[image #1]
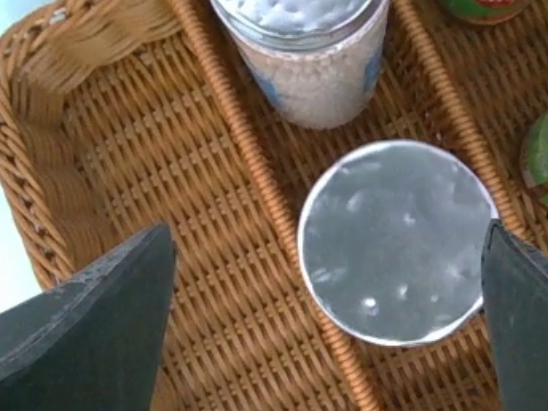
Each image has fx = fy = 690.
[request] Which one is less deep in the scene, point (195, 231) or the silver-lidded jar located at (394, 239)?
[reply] Going with the silver-lidded jar located at (394, 239).
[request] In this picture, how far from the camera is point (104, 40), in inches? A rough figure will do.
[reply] I'd say 13 in.
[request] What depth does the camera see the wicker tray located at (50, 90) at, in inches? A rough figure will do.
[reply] 14 in or so.
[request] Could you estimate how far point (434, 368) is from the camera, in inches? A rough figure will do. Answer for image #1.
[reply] Maybe 13 in.
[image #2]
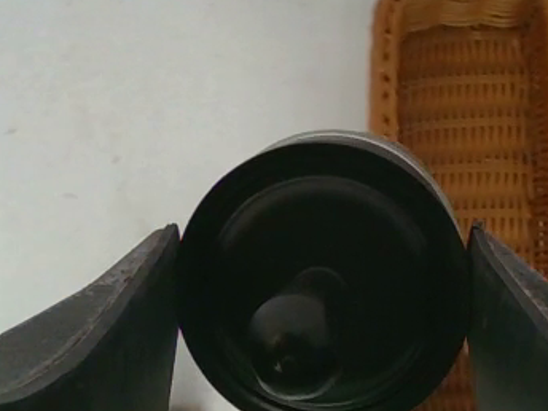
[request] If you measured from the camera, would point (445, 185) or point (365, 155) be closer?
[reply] Point (365, 155), by the look of it.
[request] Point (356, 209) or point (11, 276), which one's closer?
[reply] Point (356, 209) is the nearer one.
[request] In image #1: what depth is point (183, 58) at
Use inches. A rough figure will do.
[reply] Close to 14 in.
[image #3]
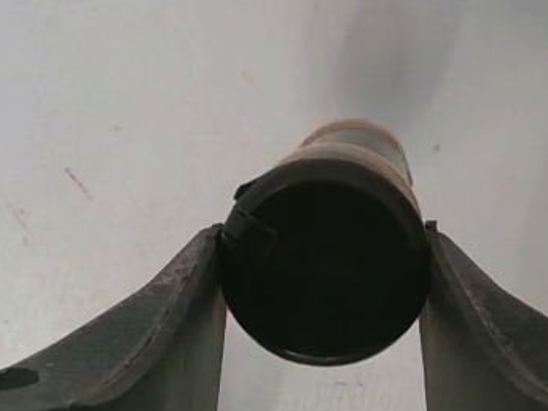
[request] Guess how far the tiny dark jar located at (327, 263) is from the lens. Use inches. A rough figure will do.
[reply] Depth: 5 in.
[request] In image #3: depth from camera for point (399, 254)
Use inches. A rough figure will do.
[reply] Maybe 5 in.
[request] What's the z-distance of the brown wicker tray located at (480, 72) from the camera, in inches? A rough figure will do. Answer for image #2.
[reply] 17 in, roughly.
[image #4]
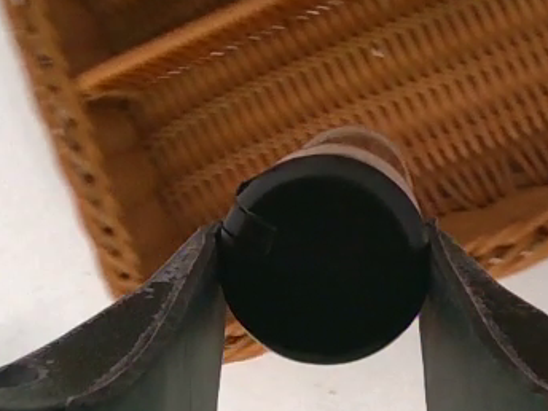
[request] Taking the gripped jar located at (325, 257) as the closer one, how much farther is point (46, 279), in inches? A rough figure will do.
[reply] Point (46, 279) sits 9 in further back.
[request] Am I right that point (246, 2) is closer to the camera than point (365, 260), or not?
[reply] No.
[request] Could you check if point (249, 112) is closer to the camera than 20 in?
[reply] Yes.
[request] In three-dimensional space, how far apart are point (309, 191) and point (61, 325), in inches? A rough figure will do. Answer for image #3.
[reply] I get 8 in.
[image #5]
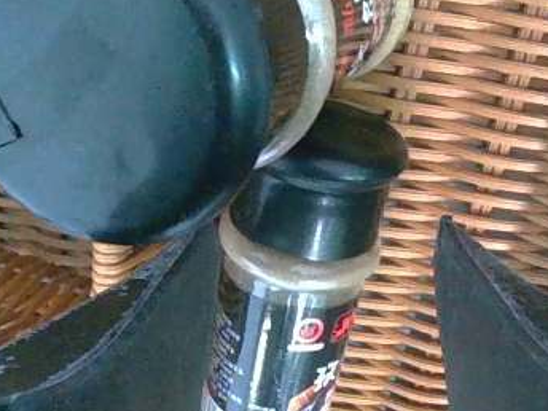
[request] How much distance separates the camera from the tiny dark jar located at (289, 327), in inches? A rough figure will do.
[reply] It's 6 in away.
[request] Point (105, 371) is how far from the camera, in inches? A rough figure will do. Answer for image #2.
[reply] Around 4 in.
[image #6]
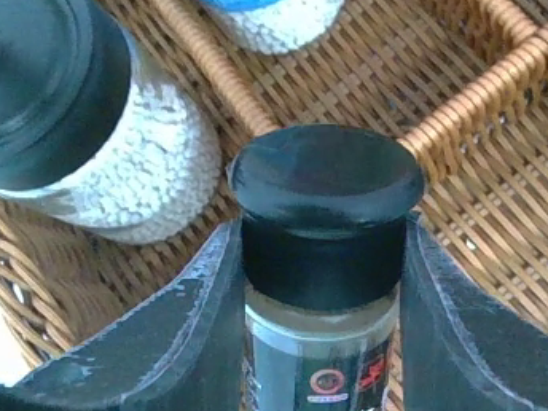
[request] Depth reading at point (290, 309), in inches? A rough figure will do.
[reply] Somewhere near 6 in.
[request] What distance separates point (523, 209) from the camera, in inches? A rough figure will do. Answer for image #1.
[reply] Around 13 in.
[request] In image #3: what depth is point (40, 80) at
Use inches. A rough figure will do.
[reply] Maybe 11 in.
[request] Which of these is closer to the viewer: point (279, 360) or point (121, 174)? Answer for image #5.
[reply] That would be point (121, 174).
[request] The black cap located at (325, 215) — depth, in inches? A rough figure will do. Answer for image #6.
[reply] It's about 5 in away.
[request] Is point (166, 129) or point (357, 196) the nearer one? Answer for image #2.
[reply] The nearer one is point (357, 196).
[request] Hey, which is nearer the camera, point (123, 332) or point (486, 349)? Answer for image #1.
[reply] Should be point (123, 332).
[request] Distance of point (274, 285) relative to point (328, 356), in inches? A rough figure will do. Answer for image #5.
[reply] They're about 1 in apart.
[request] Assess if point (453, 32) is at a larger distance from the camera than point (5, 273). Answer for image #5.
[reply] No.
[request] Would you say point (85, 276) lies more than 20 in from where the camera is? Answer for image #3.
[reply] No.
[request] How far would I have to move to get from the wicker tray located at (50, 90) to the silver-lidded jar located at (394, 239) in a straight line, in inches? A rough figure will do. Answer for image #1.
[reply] They're about 9 in apart.
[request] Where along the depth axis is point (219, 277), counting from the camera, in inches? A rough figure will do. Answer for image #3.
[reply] It's roughly 5 in from the lens.
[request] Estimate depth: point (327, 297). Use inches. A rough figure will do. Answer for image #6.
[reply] It's 5 in away.
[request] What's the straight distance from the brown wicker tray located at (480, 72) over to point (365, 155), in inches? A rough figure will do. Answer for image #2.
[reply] That's roughly 13 in.
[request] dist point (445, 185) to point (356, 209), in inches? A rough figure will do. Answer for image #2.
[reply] Approximately 12 in.
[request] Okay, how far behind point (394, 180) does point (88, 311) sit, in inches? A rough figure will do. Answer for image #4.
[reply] Depth difference is 8 in.
